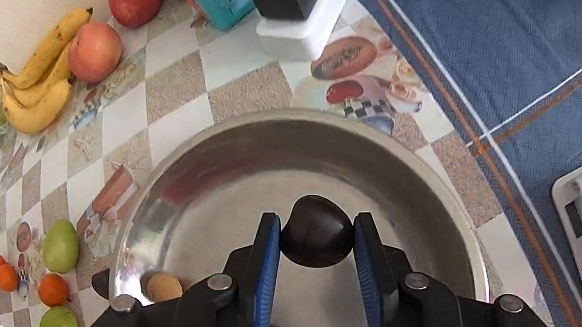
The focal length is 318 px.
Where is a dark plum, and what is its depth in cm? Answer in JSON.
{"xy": [317, 236], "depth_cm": 11.4}
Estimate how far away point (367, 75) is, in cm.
22.2
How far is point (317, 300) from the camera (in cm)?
17.0
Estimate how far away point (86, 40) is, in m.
0.271
